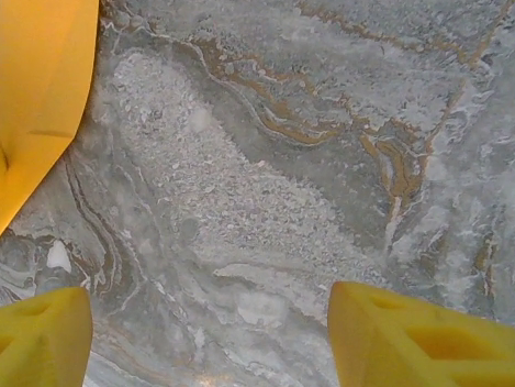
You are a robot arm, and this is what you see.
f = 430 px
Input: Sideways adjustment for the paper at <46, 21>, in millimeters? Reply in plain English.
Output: The off-center distance of the paper at <46, 21> from the gripper centerline is 103 mm left.
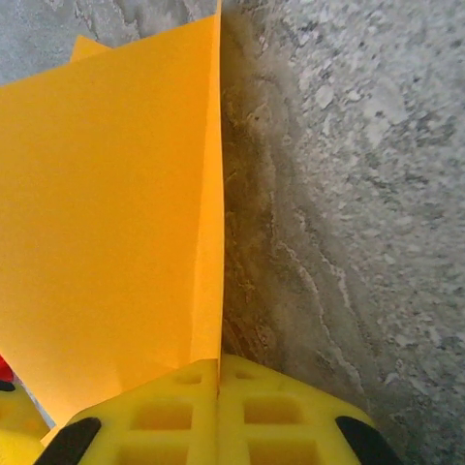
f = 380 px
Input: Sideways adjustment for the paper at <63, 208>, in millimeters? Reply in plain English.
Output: The off-center distance of the paper at <63, 208> from the gripper centerline is 42 mm left.
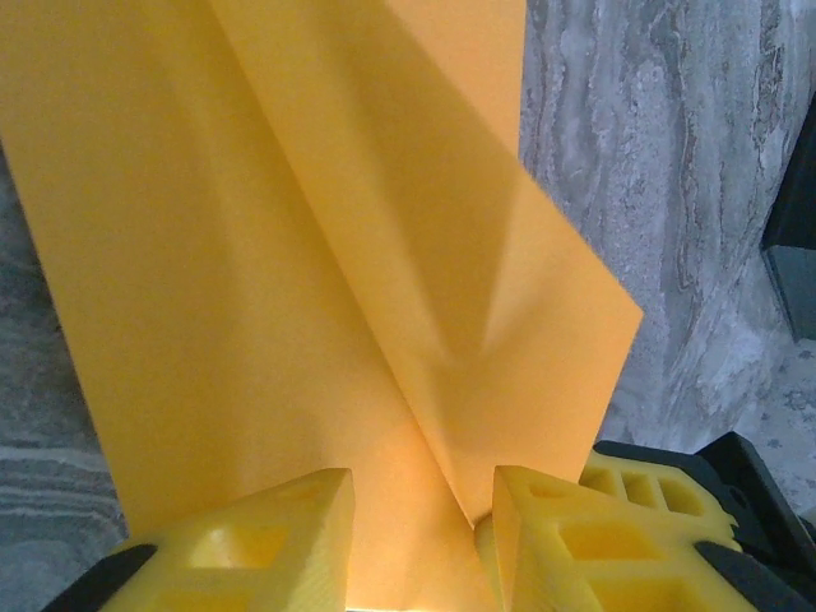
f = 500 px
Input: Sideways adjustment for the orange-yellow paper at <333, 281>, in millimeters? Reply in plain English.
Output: The off-center distance of the orange-yellow paper at <333, 281> from the gripper centerline is 16 mm left.
